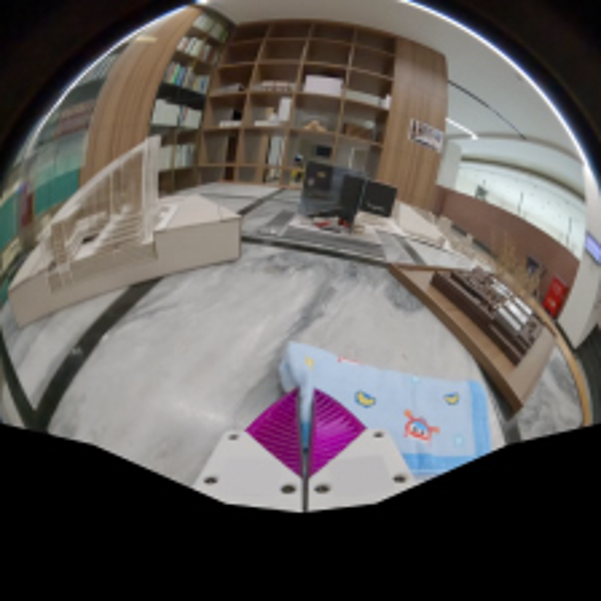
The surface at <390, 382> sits 0.224 meters from the camera.
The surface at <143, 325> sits 0.263 meters from the camera.
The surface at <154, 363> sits 0.220 meters from the camera.
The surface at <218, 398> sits 0.205 meters from the camera.
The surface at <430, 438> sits 0.164 meters from the camera.
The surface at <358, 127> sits 2.390 meters from the camera.
